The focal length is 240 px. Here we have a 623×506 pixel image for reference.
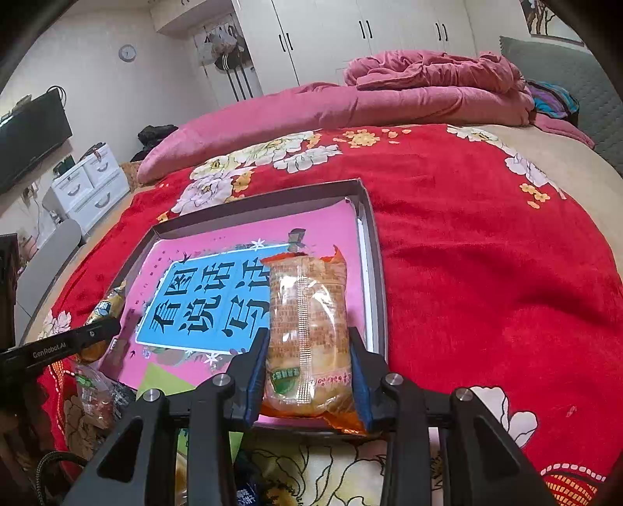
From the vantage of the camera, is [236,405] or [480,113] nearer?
[236,405]

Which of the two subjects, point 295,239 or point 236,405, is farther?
point 295,239

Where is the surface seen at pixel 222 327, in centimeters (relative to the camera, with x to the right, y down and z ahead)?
(-7.0, 4.5, 18.1)

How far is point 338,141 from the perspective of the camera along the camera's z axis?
14.63 inches

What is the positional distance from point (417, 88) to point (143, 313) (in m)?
0.745

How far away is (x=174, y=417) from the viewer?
61 millimetres

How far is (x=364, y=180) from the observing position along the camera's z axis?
26.3 centimetres

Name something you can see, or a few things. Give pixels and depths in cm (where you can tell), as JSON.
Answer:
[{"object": "pink quilt", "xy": [389, 101], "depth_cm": 45.3}, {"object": "clear orange bread packet", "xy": [307, 311]}]

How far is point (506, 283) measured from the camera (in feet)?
0.455

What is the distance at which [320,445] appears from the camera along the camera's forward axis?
0.349 feet

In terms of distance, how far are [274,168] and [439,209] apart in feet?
0.791

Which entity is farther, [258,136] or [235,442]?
[258,136]

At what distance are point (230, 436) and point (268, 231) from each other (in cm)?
20.5

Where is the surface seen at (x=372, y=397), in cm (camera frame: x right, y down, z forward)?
(2.1, 4.2, 7.1)

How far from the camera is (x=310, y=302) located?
0.363 ft

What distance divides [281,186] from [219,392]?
0.946 ft

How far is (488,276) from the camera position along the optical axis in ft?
0.480

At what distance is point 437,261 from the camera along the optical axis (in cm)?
16.6
